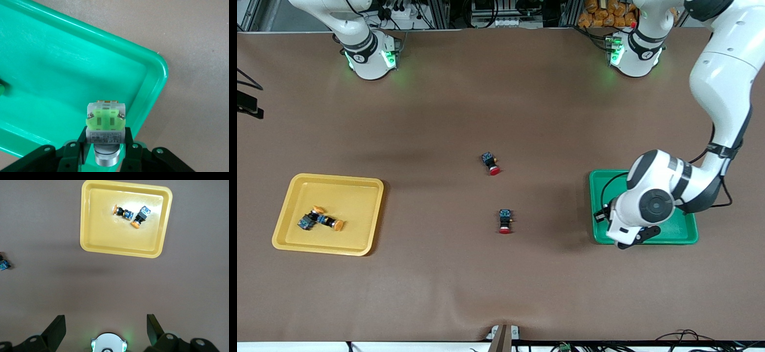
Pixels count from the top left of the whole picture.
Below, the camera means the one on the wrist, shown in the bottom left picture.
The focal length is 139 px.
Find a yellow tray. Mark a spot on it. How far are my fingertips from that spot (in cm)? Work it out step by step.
Where the fingertips would meet: pixel (106, 317), depth ≈ 16.4 cm
Yellow tray: pixel (89, 223), depth ≈ 56.1 cm
Forward = object depth - fingertip depth = 56.1 - 16.4 = 39.7 cm
Right of the fingertips ≈ -9.3 cm
Down from the fingertips ≈ -23.6 cm
Total distance = sqrt(forward^2 + right^2 + down^2) = sqrt(39.7^2 + (-9.3)^2 + (-23.6)^2) = 47.1 cm
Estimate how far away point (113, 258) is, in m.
0.60
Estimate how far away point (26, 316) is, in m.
0.70
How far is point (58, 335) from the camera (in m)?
0.13
